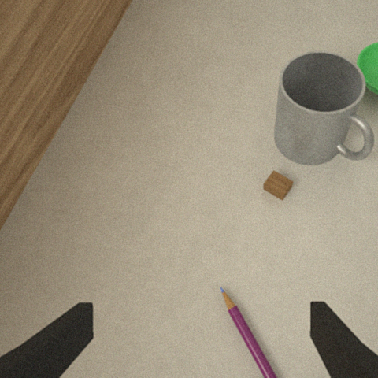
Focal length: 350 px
the mug near (320, 93) sideways correction = Right by 4.9 inches
the block near (278, 185) distance from lens = 16.1 inches
the block near (278, 185) left-right relation to gripper = Right
